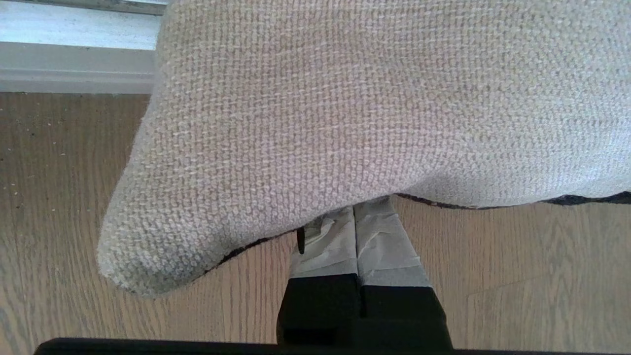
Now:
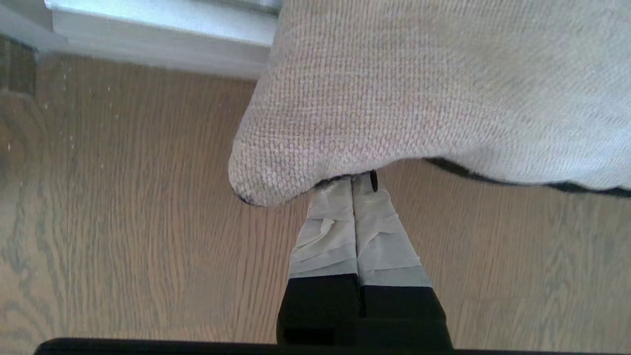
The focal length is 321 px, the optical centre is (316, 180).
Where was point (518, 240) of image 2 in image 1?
[514, 222]
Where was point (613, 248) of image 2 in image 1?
[608, 215]
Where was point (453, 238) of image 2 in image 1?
[447, 230]
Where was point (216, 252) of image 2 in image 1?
[196, 284]
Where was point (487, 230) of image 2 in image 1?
[480, 217]
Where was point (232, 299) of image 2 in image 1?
[222, 332]
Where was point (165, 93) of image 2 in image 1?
[115, 121]
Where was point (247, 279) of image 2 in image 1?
[234, 308]
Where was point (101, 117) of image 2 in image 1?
[45, 157]
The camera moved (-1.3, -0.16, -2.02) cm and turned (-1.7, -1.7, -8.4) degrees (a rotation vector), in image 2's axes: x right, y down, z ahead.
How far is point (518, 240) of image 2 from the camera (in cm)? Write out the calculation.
Match in image 1: (514, 222)
Lens distortion: small
With the camera's turn undone = (514, 222) rotated by (1.7, 1.7, 8.4) degrees = (519, 243)
Disparity in y = 243 - 240 = 3 px, too small to triangulate
Estimated depth ≈ 42.6 cm
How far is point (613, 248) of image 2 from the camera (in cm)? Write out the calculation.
Match in image 1: (608, 215)
Lens distortion: small
With the camera's turn undone = (608, 215) rotated by (1.7, 1.7, 8.4) degrees = (617, 250)
Disparity in x = 617 - 613 = 4 px, too small to triangulate
Estimated depth ≈ 48.4 cm
